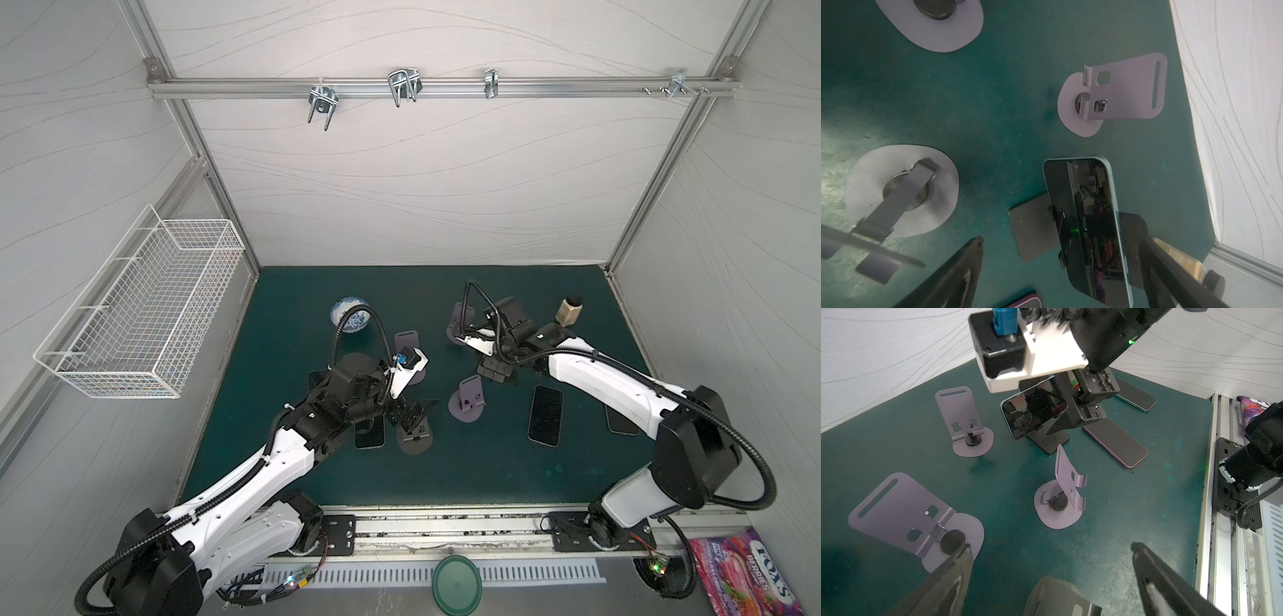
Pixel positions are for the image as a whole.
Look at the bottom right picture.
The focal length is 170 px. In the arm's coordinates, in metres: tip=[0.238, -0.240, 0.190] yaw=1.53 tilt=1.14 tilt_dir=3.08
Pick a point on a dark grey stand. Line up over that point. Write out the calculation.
Dark grey stand: at (1056, 596)
Going straight down, the gripper lands at: (1046, 574)
Offset right in the image ~ 0.010 m
Offset up in the image ~ -0.015 m
Image right, in the arm's axes = (cos(yaw), sin(yaw)) = (cos(1.53), sin(1.53)) = (0.041, 0.999)
Image up, in the arm's axes = (-sin(yaw), cos(yaw)) = (-0.999, 0.041)
Move = offset right * image right + offset up * image up = 0.010 * (0.041, 0.999) + (-0.015) * (-0.999, 0.041) = (0.015, 0.009) m
Goal = tip + move = (0.238, -0.240) + (0.015, 0.009) = (0.253, -0.231) m
Length of the move = sqrt(0.015**2 + 0.009**2) = 0.017 m
Lined up to begin with (within 0.02 m)? 0.017 < 0.02, so yes
